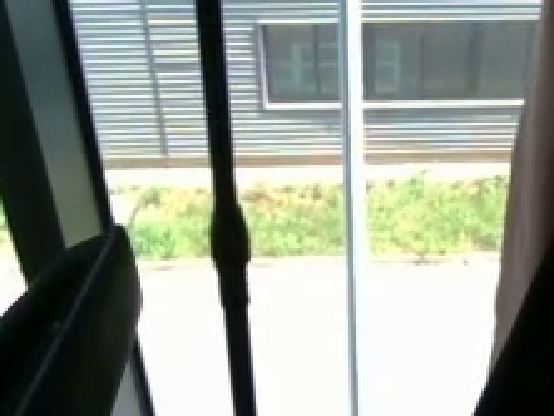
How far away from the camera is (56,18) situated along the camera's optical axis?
111.7 centimetres

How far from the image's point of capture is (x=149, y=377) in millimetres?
1450

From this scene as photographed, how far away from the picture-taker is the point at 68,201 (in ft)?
3.71

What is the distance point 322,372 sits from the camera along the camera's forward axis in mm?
1495

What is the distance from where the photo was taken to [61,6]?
112.6 cm

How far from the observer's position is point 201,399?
1471mm

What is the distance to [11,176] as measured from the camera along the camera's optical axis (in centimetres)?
108.1

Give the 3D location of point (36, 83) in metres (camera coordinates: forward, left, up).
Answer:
(1.049, 0.284, 0.146)

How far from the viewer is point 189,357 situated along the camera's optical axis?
1439 mm

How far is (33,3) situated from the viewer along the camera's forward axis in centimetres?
105.4
